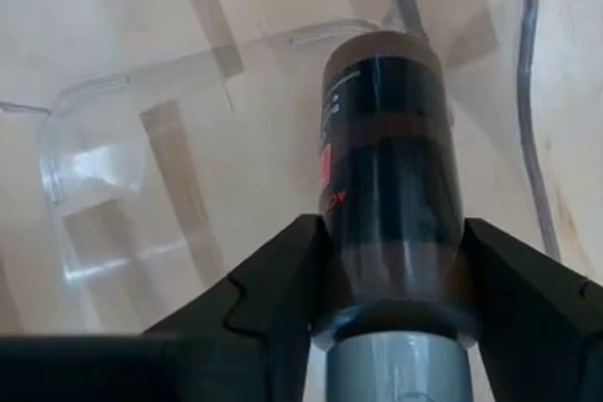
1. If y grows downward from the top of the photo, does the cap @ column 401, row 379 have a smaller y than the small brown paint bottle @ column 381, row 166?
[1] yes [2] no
[2] no
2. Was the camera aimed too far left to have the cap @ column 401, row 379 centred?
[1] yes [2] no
[1] yes
